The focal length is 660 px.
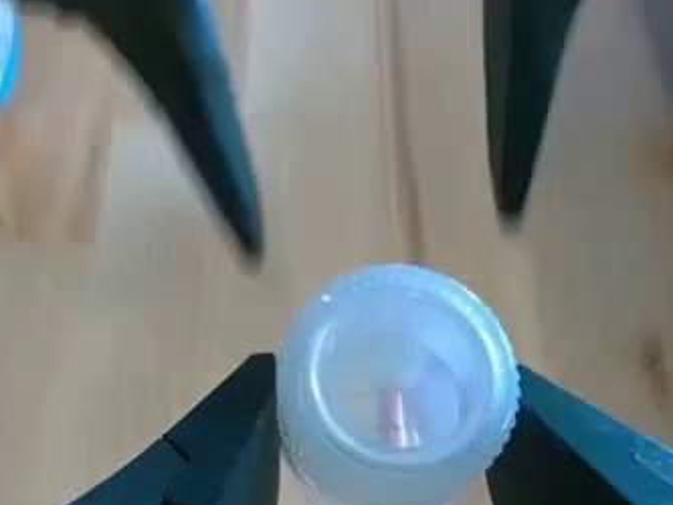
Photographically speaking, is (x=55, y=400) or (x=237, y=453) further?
(x=55, y=400)

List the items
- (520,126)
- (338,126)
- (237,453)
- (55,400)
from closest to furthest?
(237,453) < (520,126) < (55,400) < (338,126)

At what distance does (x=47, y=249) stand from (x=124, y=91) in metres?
0.07

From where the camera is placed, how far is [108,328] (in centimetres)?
19.3

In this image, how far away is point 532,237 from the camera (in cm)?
21.2

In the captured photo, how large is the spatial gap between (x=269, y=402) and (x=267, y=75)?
0.17 metres

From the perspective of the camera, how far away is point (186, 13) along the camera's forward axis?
0.13m

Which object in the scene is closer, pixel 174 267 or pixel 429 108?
pixel 174 267

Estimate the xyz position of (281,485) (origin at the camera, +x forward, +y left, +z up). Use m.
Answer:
(0.174, 0.015, -0.062)

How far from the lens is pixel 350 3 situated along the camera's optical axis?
10.17 inches

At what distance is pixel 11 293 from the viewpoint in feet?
0.64

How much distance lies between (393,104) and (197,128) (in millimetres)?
112

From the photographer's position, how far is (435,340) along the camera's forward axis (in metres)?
0.09

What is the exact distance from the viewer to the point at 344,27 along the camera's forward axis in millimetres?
252

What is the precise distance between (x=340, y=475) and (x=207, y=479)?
0.02 meters

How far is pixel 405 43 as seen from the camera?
249 millimetres

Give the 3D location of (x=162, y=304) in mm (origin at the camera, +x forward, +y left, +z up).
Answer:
(197, 52, -15)
